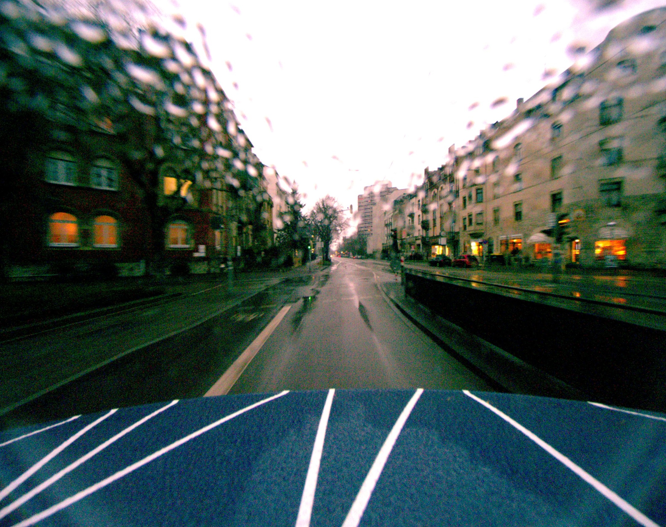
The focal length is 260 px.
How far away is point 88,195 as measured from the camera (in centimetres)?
1737

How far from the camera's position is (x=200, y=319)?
7.46 m

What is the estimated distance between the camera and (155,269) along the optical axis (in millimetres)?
16987

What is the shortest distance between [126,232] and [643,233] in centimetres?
3943

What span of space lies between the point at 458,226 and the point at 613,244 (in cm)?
2040

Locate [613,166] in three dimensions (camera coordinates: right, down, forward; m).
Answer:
(23.02, -7.94, 21.22)

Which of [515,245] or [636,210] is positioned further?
[515,245]

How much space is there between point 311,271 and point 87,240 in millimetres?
16687

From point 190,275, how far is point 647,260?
35.7 meters

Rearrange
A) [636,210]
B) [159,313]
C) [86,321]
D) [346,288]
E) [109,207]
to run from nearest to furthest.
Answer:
[86,321], [159,313], [346,288], [109,207], [636,210]

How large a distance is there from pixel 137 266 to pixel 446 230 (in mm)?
46222

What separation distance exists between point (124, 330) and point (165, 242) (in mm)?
15896

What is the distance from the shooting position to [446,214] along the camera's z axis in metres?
47.9

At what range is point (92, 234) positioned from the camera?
58.0ft

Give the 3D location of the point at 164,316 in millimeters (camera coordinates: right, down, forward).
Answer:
(-4870, 1532, 7580)

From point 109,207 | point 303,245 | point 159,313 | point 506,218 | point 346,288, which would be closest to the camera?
point 159,313

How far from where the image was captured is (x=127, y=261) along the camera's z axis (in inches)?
737

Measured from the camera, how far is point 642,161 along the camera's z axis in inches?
804

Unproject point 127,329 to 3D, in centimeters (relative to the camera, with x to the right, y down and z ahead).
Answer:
(-496, 160, 634)

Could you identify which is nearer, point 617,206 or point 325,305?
point 325,305

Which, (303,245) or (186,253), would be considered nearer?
(186,253)

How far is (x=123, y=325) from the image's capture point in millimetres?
6634

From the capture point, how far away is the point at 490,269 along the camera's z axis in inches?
1034
